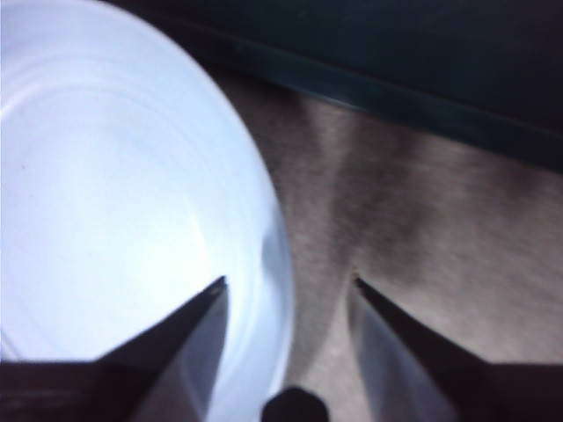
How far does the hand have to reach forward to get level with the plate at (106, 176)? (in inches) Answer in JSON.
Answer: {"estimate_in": 2.2}
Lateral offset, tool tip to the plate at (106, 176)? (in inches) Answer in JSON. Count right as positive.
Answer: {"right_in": -3.0}
